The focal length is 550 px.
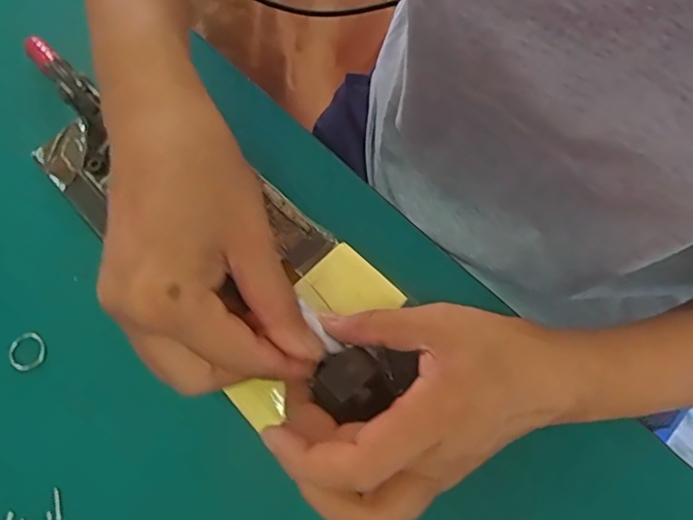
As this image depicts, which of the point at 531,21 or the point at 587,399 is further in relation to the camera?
the point at 587,399

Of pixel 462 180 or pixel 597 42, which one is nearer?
pixel 597 42

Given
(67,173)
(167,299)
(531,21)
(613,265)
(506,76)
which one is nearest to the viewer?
(167,299)

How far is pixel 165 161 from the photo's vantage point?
0.208m

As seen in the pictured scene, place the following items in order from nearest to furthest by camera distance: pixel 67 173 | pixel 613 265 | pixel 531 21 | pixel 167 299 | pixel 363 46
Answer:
pixel 167 299 < pixel 531 21 < pixel 613 265 < pixel 67 173 < pixel 363 46

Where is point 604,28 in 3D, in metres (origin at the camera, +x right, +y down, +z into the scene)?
(0.097, -0.087, 0.207)

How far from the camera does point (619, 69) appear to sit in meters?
0.215

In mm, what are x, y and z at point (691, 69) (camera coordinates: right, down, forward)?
(123, -68, 198)

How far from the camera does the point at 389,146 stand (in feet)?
1.403

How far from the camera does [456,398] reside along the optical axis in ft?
0.770

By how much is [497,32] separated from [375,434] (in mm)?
174

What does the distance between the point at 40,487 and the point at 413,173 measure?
0.312 m

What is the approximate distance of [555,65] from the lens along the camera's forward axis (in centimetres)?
22.9

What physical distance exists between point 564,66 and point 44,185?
14.45 inches

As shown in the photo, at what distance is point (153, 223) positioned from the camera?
201 mm

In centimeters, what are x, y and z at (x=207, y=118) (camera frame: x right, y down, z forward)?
(-5.5, -5.6, 21.6)

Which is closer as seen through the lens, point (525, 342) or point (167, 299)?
point (167, 299)

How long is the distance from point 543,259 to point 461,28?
0.161m

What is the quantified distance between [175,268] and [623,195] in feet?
0.638

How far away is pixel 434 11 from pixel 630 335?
17.8cm

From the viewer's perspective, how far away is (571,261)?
322 millimetres

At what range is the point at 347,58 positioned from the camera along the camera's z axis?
802 mm

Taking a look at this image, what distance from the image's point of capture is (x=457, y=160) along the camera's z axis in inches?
13.88
